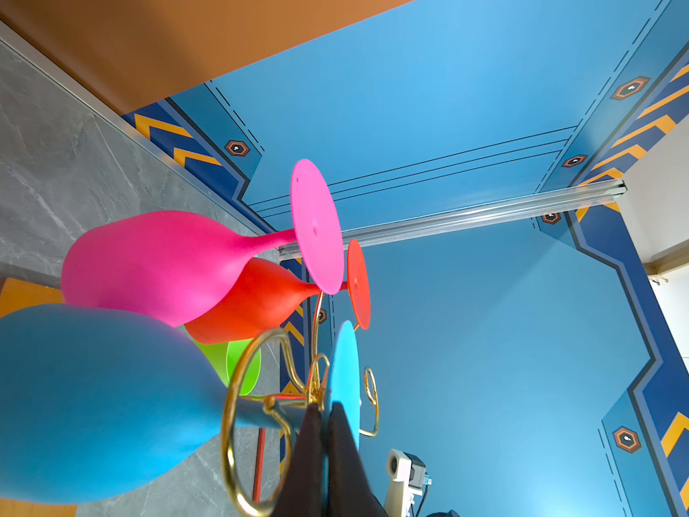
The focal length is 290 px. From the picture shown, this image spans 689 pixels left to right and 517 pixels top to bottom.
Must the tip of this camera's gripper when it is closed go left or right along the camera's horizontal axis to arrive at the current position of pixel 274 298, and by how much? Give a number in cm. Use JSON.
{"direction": "left", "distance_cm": 5.9}

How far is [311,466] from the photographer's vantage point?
65 mm

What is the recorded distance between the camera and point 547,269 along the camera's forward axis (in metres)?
0.79

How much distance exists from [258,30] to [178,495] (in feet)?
2.09

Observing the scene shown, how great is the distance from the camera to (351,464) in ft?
0.22

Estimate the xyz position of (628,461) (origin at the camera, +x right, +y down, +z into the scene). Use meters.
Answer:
(0.589, 0.395, 0.654)

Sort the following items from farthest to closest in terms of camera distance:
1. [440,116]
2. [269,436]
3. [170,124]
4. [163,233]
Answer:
[269,436]
[440,116]
[170,124]
[163,233]

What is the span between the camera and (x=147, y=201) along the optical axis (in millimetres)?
450

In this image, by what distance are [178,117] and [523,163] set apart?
71.8 cm

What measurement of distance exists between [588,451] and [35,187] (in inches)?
41.72

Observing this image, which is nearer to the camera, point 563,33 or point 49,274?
point 49,274

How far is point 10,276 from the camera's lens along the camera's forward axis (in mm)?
275

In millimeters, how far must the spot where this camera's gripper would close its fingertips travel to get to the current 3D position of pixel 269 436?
740

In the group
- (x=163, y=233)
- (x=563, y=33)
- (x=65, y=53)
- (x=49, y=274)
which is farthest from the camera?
(x=563, y=33)

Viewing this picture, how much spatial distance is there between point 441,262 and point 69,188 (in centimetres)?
82.1

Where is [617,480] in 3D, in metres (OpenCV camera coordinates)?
(0.564, 0.430, 0.650)

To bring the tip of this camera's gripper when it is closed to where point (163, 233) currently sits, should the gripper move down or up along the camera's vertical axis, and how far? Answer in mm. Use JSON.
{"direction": "up", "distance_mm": 64}

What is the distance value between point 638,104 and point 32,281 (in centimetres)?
93.5

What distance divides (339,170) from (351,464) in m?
0.62

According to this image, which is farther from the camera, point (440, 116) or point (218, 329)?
point (440, 116)

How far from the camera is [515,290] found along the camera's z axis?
2.614ft

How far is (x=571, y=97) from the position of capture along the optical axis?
515mm

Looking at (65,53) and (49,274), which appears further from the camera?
(65,53)

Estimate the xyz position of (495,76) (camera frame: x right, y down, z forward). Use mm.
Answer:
(232, -265, 461)

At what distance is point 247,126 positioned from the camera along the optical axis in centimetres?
50.0

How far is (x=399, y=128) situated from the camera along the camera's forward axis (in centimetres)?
54.5

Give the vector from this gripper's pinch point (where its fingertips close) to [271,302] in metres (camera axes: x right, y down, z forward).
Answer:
(-0.061, -0.012, 0.169)
